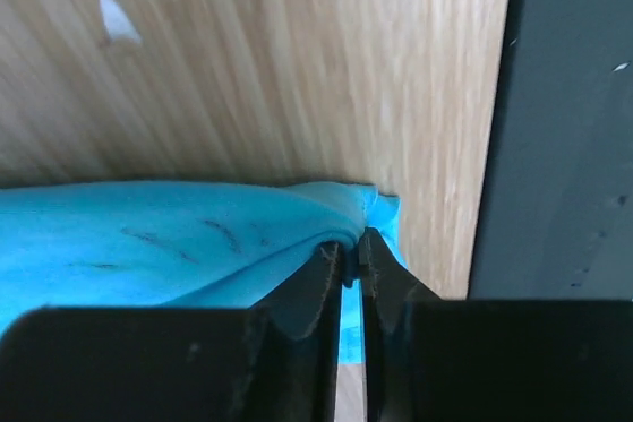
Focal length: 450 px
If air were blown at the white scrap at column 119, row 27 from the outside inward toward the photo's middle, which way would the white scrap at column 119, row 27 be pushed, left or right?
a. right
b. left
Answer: a
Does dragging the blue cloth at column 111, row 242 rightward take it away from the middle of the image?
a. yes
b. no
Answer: b
